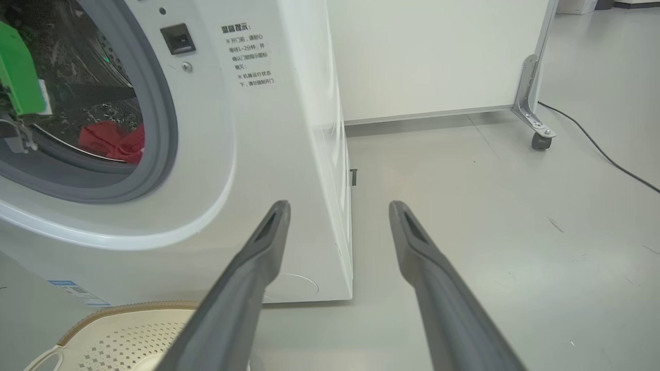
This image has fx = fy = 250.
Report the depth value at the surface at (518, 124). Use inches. Depth: 31.4 inches.
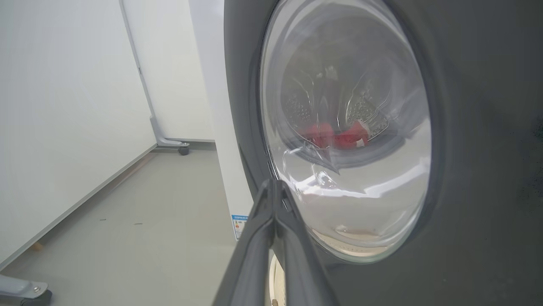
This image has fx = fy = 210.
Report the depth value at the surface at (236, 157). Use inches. Depth: 17.6 inches.
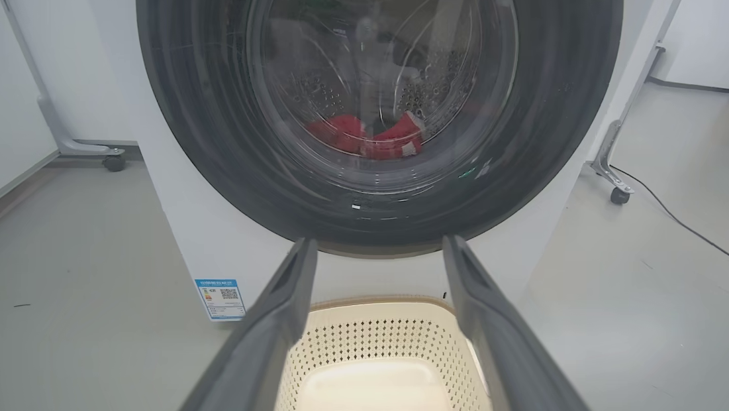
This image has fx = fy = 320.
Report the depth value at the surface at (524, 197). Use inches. Depth: 15.1 inches.
